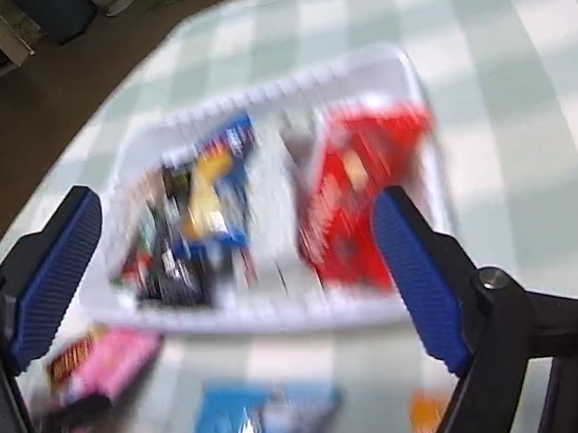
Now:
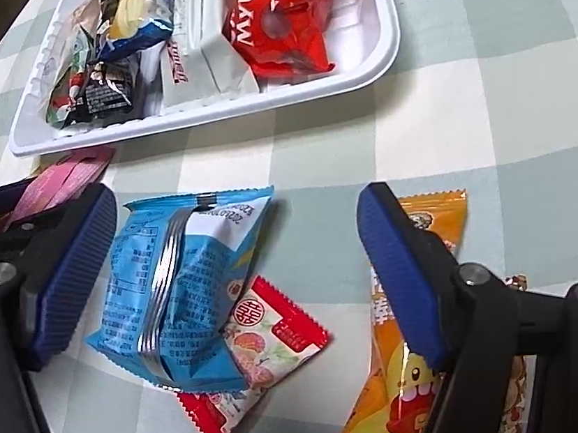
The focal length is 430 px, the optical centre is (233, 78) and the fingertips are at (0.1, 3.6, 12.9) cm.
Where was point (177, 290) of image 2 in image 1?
out of view
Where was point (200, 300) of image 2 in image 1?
out of view
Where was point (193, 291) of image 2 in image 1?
out of view
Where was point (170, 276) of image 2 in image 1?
out of view
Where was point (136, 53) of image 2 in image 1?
[208, 250]
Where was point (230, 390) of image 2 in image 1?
out of view
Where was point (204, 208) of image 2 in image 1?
[277, 405]
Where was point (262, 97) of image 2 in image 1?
[331, 317]
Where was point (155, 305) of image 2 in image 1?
out of view
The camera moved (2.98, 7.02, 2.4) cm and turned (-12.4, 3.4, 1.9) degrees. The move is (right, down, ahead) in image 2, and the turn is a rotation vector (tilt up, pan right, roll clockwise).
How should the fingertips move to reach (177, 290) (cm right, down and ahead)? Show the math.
Same point in image 1: out of view, so can't triangulate
Depth by eye ≈ 15.4 cm
Right of the camera ≈ -2.2 cm
Down from the camera ≈ 8.4 cm
Offset = (right, down, depth) − fingertips = (-2.2, 8.4, 15.4) − (0.1, 3.6, 12.9) = (-2.3, 4.8, 2.5) cm
Would closing now pinch that exact spot? no
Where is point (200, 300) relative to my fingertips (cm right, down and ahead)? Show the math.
Same point in image 1: out of view, so can't triangulate
Depth by eye ≈ 15.4 cm
Right of the camera ≈ -1.3 cm
Down from the camera ≈ 8.8 cm
Offset = (right, down, depth) − fingertips = (-1.3, 8.8, 15.4) − (0.1, 3.6, 12.9) = (-1.4, 5.2, 2.5) cm
Would closing now pinch that exact spot? no
